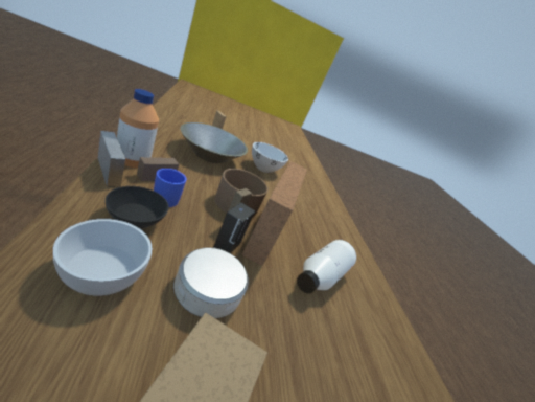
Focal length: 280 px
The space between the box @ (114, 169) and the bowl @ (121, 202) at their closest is 39 millimetres.
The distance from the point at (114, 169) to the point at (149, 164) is 60 millimetres.
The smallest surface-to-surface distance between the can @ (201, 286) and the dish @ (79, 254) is 34 millimetres.
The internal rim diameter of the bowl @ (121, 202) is 78 millimetres.
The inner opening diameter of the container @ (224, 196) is 84 millimetres.
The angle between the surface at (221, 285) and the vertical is 90°.
